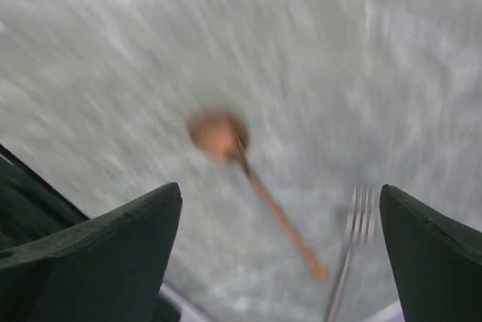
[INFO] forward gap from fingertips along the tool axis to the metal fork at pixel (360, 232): 0.075 m
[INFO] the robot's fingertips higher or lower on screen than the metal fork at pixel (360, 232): Higher
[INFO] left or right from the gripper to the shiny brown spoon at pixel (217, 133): Left
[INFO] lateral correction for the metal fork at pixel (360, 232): Right
